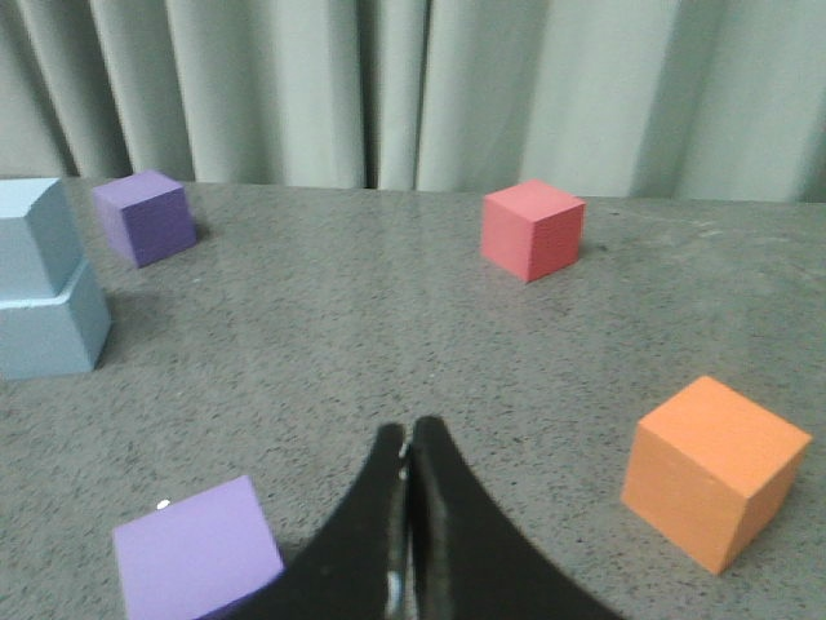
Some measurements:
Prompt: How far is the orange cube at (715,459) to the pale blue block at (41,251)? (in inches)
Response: 16.2 in

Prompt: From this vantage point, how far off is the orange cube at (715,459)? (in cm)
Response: 30.4 cm

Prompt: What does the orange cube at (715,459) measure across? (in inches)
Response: 3.2 in

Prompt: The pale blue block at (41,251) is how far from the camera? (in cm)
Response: 41.5 cm

